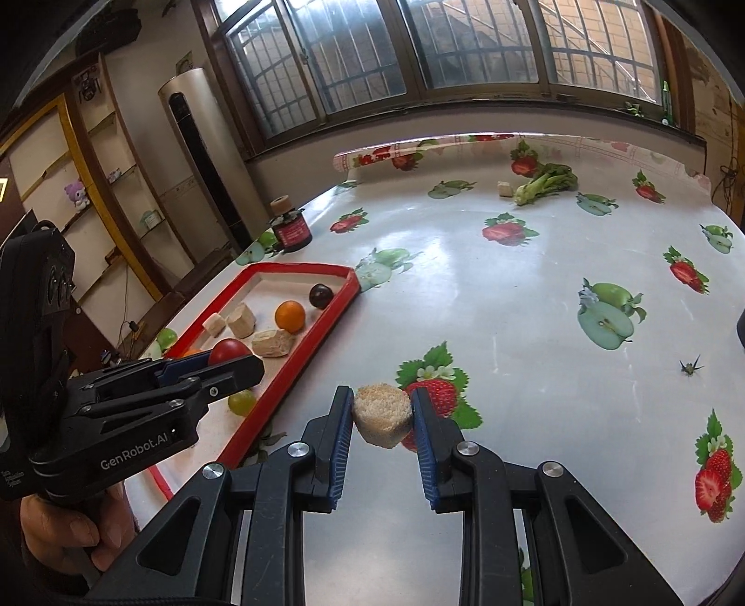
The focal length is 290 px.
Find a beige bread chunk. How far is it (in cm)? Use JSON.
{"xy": [381, 411], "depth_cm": 11.2}
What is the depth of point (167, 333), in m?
0.370
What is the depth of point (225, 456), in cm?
18.3
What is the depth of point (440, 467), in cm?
7.4
